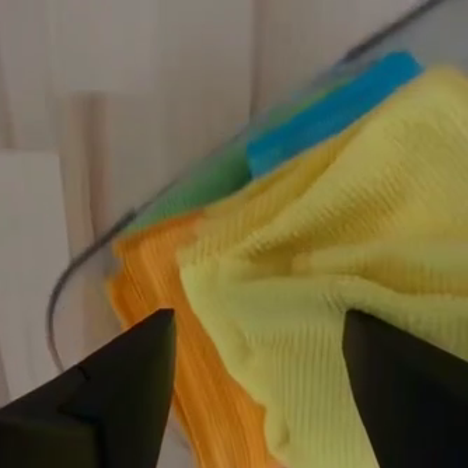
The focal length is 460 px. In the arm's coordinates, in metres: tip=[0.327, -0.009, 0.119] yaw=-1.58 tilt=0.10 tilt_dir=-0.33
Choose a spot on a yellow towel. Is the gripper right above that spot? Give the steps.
Yellow towel: at (435, 280)
Going straight down, the gripper lands at: (265, 322)
Offset right in the picture ≈ 0.039 m
Offset up in the picture ≈ 0.013 m
Picture right, in the arm's axes = (cos(yaw), sin(yaw)) = (cos(-1.58), sin(-1.58)) = (-0.009, -1.000)
Picture up, in the arm's axes = (-sin(yaw), cos(yaw)) = (1.000, -0.009)
Move = offset right · picture right + offset up · picture up = 0.039 · (-0.009, -1.000) + 0.013 · (1.000, -0.009) = (0.013, -0.039) m
Goal = tip + move = (0.327, -0.009) + (0.013, -0.039) = (0.340, -0.048) m
Distance to move = √(0.013² + (-0.039)²) = 0.041 m
Lined up (within 0.02 m)? 0.041 ≥ 0.02, so no
